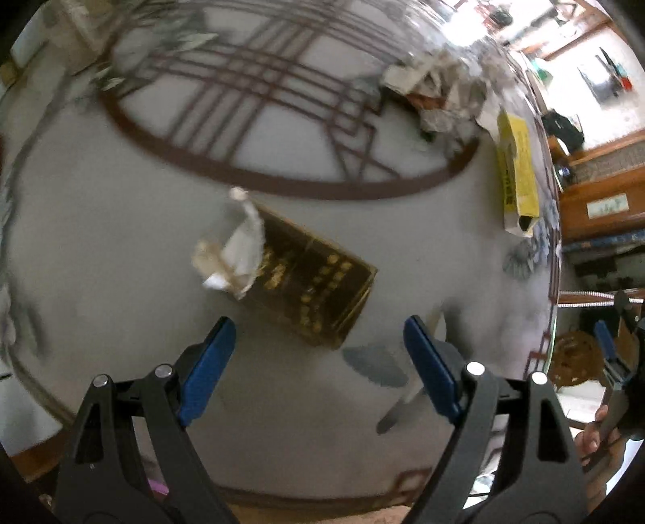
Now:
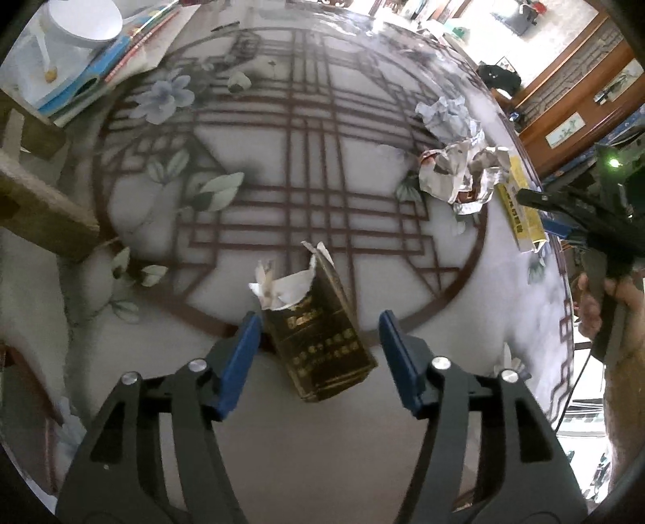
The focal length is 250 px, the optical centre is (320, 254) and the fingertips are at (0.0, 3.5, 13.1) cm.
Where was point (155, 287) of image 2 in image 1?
[107, 90]
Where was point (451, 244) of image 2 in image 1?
[400, 149]
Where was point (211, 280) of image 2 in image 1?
[144, 90]
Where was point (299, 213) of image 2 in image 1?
[239, 63]
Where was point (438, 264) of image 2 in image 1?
[369, 154]
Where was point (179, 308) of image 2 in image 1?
[112, 106]
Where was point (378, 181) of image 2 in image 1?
[337, 68]
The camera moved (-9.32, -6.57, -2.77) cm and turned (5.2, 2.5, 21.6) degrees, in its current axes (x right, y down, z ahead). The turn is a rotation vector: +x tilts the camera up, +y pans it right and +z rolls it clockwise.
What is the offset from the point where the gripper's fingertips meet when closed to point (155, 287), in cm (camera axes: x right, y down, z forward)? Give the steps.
Match in image 1: (107, 90)
Lens distortion: too large to triangulate
Depth by eye ≈ 12.8 cm
Right of the camera ≈ -10.1 cm
Down from the camera ≈ 2.1 cm
From the fingertips = (right, down, depth) - fingertips = (-10.1, 2.1, 12.8) - (0.0, 3.5, 13.1) = (-10.1, -1.4, -0.3) cm
Between the fingers? no
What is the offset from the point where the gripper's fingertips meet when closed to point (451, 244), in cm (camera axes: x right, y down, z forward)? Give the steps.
Match in image 1: (400, 149)
Lens distortion: too large to triangulate
Depth by eye ≈ 19.7 cm
Right of the camera ≈ 11.5 cm
Down from the camera ≈ -0.9 cm
From the fingertips = (right, down, depth) - fingertips = (11.5, -0.9, 19.7) - (0.0, 3.5, 13.1) = (11.5, -4.4, 6.6) cm
Between the fingers? no
